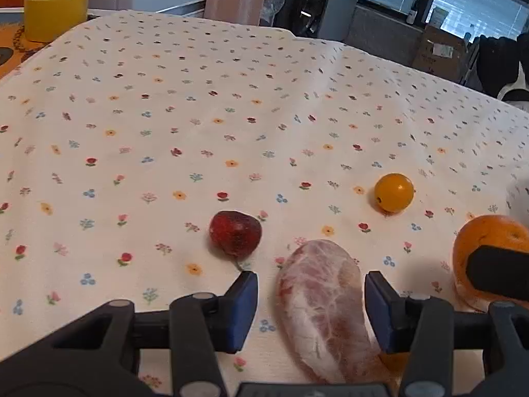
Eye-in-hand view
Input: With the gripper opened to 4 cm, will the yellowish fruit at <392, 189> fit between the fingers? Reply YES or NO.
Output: YES
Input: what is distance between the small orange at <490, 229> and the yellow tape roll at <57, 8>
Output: 43.7 cm
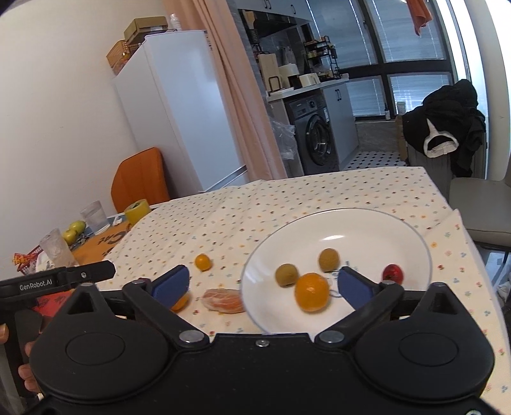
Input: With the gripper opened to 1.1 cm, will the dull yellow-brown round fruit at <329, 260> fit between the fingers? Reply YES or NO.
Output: NO
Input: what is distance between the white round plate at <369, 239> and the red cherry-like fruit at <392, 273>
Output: 7.4 cm
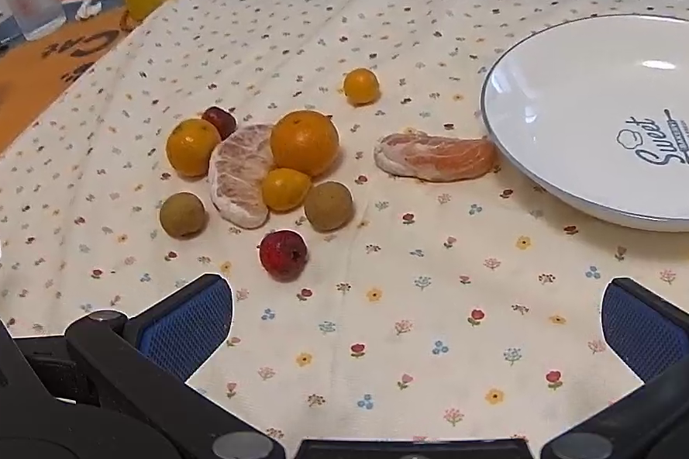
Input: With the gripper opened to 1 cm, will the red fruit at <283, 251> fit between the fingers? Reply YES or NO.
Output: NO
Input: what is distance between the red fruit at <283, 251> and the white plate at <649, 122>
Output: 23.5 cm
